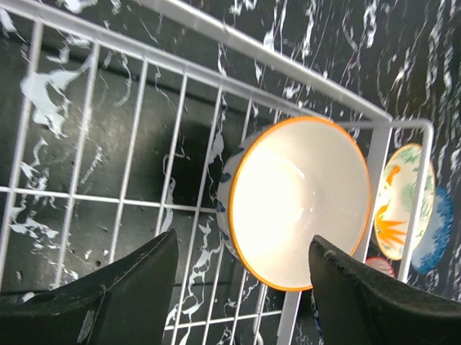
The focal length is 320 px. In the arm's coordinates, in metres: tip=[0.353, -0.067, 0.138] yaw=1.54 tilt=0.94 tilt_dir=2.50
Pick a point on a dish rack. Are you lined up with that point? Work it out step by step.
Dish rack: at (42, 14)
Going straight down, the gripper lands at: (146, 204)
Offset right in the picture: about -0.061 m
Offset up in the picture: about 0.118 m
Picture right, in the arm's axes = (cos(yaw), sin(yaw)) = (cos(1.54), sin(1.54)) = (0.031, 1.000)
Picture up, in the arm's axes = (-sin(yaw), cos(yaw)) = (-1.000, 0.031)
Move = offset right * picture right + offset up * picture up = -0.061 * (0.031, 1.000) + 0.118 * (-1.000, 0.031) = (-0.120, -0.057) m
Target = tip + move = (0.353, -0.067) + (-0.120, -0.057) = (0.233, -0.124) m
Length of the move = sqrt((-0.120)^2 + (-0.057)^2) = 0.133 m
Lined up (within 0.02 m)? 0.133 >= 0.02, so no
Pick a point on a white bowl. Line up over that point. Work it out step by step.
White bowl: at (294, 183)
Going straight down, the gripper lands at: (146, 204)
Offset right in the picture: about 0.080 m
Offset up in the picture: about 0.017 m
Picture right, in the arm's axes = (cos(yaw), sin(yaw)) = (cos(1.54), sin(1.54)) = (0.031, 1.000)
Picture up, in the arm's axes = (-sin(yaw), cos(yaw)) = (-1.000, 0.031)
Move = offset right * picture right + offset up * picture up = 0.080 * (0.031, 1.000) + 0.017 * (-1.000, 0.031) = (-0.015, 0.081) m
Target = tip + move = (0.353, -0.067) + (-0.015, 0.081) = (0.338, 0.014) m
Length of the move = sqrt((-0.015)^2 + 0.081^2) = 0.082 m
Lined up before moving (within 0.02 m)? 0.082 >= 0.02, so no
